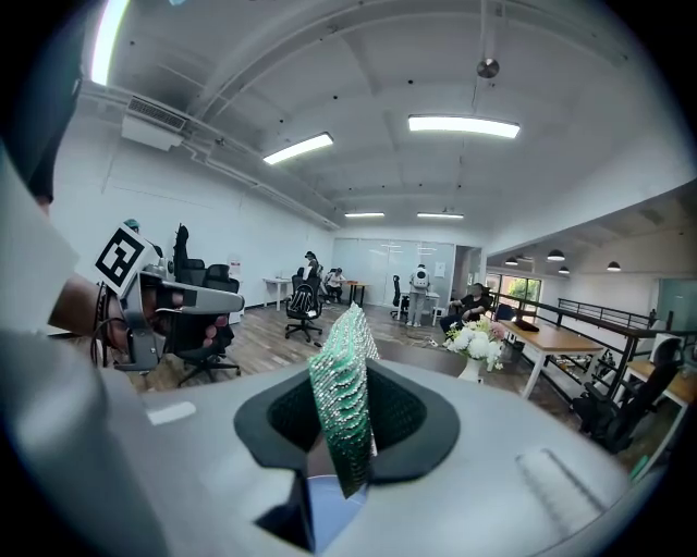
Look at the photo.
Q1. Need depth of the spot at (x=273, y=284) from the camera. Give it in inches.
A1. 157.2 inches, roughly.

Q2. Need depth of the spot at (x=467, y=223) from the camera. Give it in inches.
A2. 170.0 inches, roughly.

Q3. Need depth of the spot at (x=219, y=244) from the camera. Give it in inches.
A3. 105.6 inches, roughly.

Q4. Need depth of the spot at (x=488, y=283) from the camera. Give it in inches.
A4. 165.0 inches, roughly.

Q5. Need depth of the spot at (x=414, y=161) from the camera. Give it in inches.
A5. 115.7 inches, roughly.

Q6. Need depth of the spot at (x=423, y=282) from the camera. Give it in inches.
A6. 134.1 inches, roughly.

